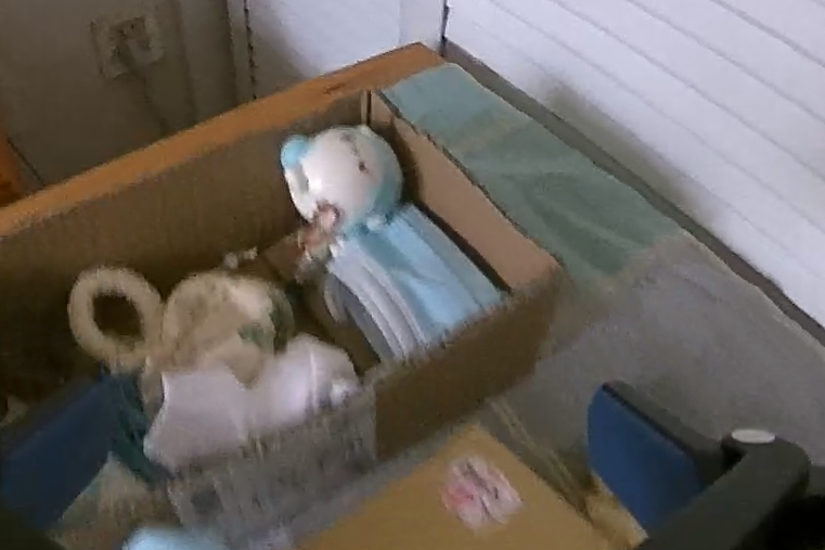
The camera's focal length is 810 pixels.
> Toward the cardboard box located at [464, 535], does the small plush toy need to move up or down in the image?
down
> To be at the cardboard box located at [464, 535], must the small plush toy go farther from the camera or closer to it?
closer
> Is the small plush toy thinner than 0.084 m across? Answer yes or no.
yes
